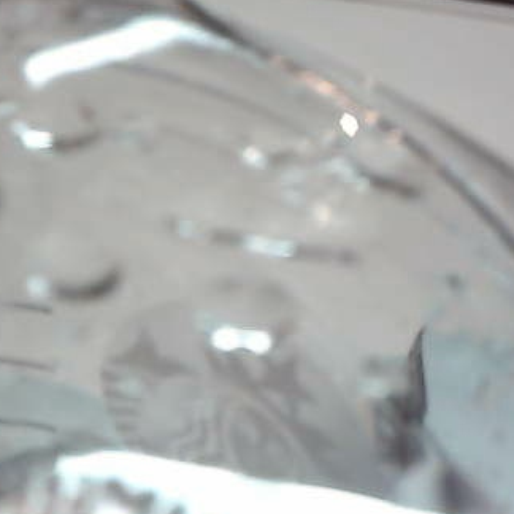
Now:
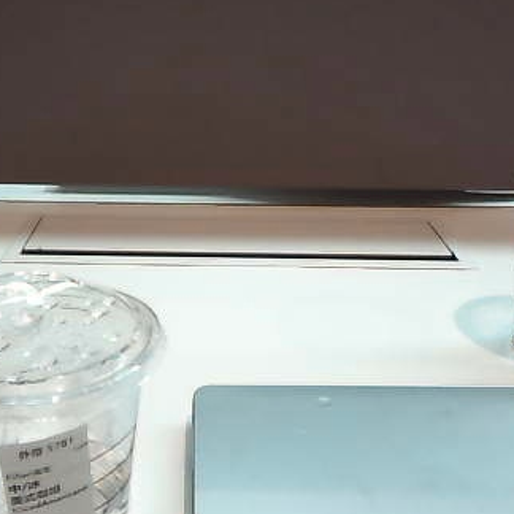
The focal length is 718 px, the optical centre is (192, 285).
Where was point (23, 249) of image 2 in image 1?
out of view
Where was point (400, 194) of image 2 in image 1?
out of view
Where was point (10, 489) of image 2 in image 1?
out of view
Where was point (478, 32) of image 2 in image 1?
out of view
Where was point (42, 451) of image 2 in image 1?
out of view
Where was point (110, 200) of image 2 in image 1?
out of view
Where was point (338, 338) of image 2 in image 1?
out of view
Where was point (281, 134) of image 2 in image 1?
out of view
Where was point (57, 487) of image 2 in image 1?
out of view
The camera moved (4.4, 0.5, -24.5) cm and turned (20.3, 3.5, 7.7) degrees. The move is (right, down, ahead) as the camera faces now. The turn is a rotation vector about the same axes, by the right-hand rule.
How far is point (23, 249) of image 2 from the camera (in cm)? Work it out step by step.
Same point in image 1: out of view, so can't triangulate
Estimated depth ≈ 63.4 cm
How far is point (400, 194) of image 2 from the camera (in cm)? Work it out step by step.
Same point in image 1: out of view, so can't triangulate
Estimated depth ≈ 73.7 cm
